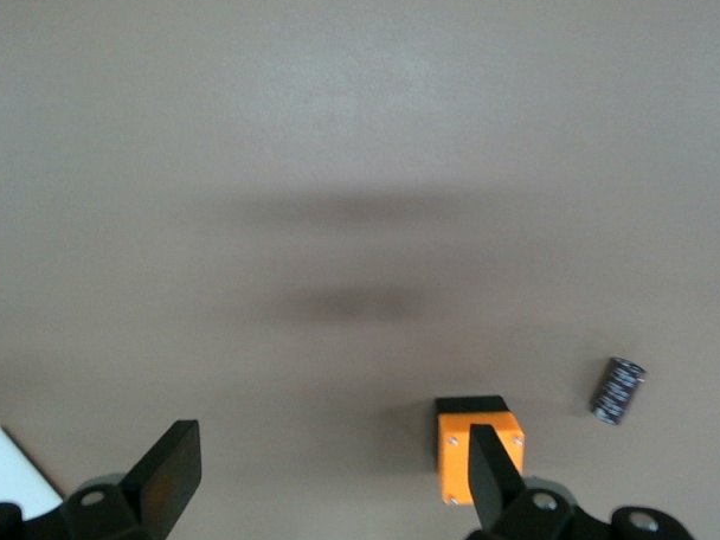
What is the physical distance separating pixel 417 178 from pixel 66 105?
12.25 inches

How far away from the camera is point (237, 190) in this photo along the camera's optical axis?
0.416m

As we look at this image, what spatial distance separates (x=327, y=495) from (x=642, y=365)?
363mm

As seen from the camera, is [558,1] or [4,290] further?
[4,290]

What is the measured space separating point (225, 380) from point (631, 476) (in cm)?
45.5

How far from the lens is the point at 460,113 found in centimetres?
39.6

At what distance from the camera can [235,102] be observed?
1.296ft

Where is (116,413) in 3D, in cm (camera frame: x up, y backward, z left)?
(-15.0, -48.0, 25.4)

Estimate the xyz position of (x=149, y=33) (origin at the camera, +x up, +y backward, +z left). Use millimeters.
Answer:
(197, -381, 175)

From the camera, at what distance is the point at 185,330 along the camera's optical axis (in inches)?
17.87

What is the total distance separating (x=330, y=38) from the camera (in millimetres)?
380

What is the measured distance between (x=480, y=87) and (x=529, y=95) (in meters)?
0.044

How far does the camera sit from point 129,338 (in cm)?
45.6

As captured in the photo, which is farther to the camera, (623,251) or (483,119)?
(623,251)

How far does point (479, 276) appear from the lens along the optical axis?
0.437 m

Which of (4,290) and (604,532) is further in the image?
(4,290)

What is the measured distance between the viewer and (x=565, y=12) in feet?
1.226

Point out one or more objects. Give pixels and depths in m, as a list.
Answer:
- small black cylinder [616, 391]: 0.447 m
- orange cube [456, 457]: 0.425 m
